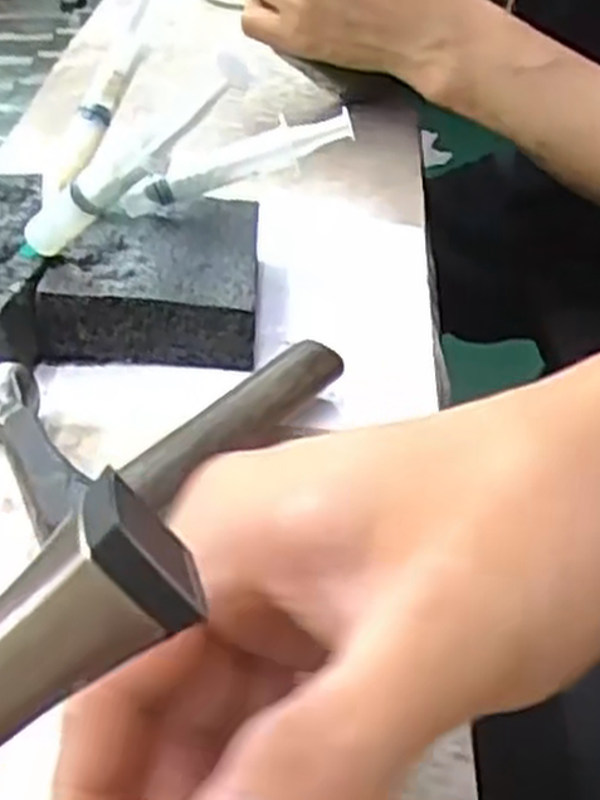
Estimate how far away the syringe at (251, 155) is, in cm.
44.6
